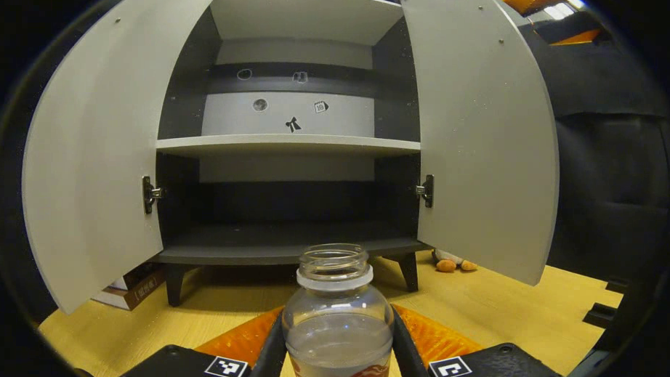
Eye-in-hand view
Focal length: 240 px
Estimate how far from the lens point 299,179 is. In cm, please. 58.3
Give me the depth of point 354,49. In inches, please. 23.9
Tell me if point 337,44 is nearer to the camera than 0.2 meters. no
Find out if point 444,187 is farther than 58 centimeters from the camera no
